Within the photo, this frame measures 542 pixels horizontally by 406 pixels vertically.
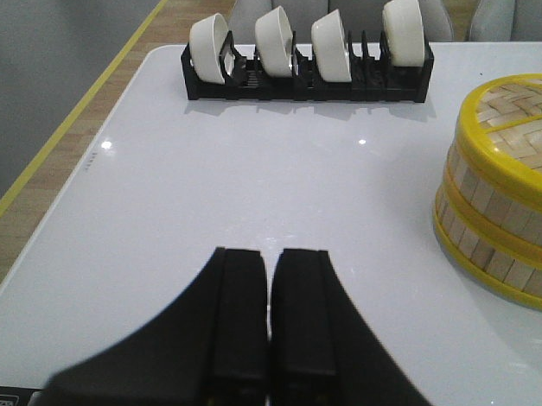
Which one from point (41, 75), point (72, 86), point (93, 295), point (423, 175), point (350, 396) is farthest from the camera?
point (72, 86)

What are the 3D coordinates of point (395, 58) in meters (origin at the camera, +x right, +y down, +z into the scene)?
(0.199, -0.232, 0.672)

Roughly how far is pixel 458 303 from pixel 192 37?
547mm

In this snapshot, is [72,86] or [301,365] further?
[72,86]

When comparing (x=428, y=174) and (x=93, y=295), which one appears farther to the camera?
(x=428, y=174)

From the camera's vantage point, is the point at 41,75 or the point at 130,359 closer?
the point at 130,359

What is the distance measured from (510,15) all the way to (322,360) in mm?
1093

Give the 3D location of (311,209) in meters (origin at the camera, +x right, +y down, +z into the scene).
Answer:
(0.051, 0.008, 0.535)

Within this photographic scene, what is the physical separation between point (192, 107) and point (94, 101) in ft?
6.02

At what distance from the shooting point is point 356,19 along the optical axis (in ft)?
3.19

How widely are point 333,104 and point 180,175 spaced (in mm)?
290

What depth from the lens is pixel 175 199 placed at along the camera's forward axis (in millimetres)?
560

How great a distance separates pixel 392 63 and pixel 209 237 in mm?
423

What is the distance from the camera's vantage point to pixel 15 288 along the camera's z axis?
1.549ft

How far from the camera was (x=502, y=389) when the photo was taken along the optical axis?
0.37 meters

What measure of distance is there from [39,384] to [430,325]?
368 millimetres

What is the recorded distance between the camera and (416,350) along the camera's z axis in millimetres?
402

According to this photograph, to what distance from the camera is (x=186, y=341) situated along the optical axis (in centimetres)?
7.5

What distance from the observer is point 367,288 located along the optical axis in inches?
17.76

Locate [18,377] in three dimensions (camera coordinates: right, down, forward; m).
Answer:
(-0.233, 0.160, 0.401)

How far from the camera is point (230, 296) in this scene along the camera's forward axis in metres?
0.09

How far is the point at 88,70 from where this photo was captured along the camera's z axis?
2.37m

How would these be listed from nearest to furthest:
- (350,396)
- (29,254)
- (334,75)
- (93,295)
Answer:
(350,396)
(93,295)
(29,254)
(334,75)
